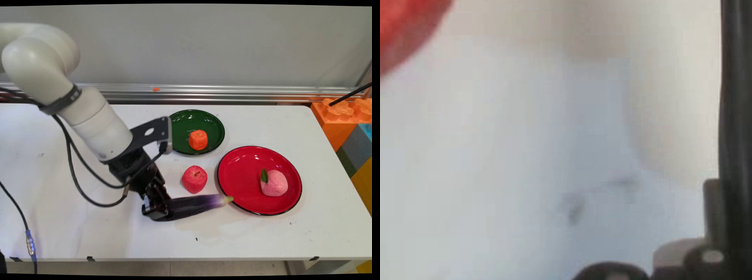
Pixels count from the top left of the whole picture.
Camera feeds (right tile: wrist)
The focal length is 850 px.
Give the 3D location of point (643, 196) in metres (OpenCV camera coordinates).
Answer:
(0.027, 0.020, 0.302)

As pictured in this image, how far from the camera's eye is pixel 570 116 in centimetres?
30.2

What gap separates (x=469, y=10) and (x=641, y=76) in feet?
0.215

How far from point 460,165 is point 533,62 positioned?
0.044m

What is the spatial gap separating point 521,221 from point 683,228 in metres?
0.057

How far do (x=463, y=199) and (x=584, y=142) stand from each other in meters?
0.045

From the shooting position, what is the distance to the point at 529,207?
0.299 meters

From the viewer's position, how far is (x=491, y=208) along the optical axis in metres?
0.298

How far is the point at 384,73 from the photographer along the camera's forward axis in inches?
11.26

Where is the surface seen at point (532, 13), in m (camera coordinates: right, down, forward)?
(-0.012, -0.045, 0.304)

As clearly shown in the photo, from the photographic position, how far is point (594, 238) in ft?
0.982

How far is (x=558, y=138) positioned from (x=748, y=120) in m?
0.144

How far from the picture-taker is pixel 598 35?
1.001 ft

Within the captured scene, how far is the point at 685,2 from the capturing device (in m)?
0.308

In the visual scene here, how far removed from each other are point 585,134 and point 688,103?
0.039 m

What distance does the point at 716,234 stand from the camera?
0.170 m

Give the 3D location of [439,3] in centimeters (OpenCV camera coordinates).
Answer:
(-3.8, -4.1, 25.9)

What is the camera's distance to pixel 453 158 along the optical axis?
298mm
